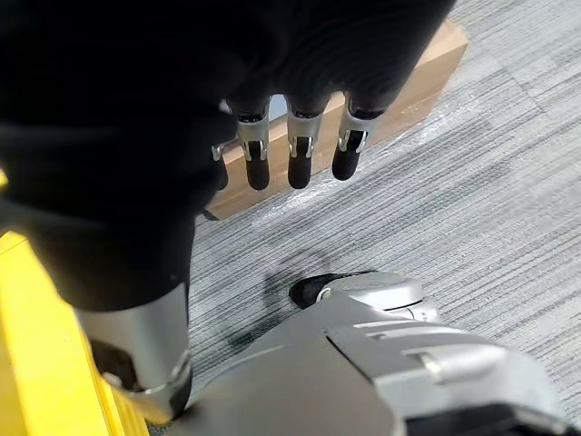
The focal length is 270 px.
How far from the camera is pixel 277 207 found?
598mm

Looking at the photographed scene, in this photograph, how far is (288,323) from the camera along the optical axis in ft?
0.554

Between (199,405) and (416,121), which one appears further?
(416,121)

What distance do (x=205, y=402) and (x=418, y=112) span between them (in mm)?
628

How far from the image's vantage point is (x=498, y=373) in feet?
0.232

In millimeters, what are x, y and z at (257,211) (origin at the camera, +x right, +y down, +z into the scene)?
(-54, -40, 605)

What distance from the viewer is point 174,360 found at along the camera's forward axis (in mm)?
84

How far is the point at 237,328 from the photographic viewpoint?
1.844 ft

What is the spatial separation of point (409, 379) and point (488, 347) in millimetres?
32

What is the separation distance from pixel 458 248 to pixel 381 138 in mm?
270

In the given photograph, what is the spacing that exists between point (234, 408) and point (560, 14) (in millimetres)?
941

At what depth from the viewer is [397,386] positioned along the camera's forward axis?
0.058m

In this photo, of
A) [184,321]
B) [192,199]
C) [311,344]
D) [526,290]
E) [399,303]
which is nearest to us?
[192,199]

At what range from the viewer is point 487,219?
0.526m

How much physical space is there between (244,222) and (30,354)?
40.9cm

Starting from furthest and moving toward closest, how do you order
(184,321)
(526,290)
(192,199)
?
(526,290), (184,321), (192,199)

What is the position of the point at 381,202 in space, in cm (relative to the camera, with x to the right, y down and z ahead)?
(20.5, -5.6, 56.1)

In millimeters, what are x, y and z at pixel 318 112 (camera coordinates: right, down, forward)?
(16, -52, 122)

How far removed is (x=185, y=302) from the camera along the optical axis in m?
0.082

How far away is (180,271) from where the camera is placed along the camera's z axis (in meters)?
0.072

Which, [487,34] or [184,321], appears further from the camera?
[487,34]

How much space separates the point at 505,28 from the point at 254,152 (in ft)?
2.484

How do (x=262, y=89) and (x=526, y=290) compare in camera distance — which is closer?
(x=262, y=89)
